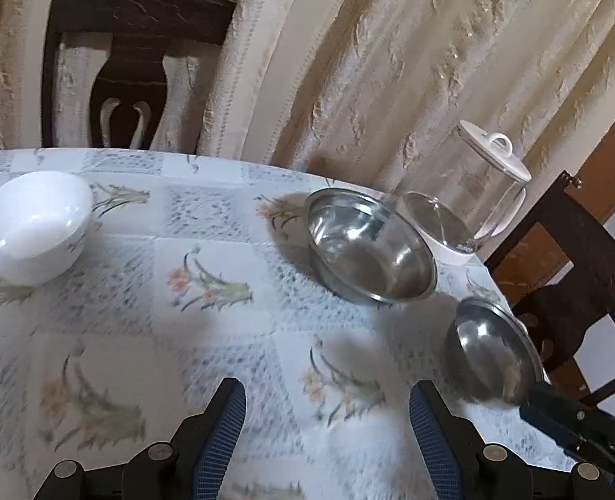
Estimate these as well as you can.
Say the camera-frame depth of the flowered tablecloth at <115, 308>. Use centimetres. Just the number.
24.1
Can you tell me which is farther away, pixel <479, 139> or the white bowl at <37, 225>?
pixel <479, 139>
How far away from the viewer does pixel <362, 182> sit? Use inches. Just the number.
33.3
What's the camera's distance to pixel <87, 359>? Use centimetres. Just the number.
20.3
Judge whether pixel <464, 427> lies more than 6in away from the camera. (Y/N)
N
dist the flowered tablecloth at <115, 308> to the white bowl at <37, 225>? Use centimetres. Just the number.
12.9
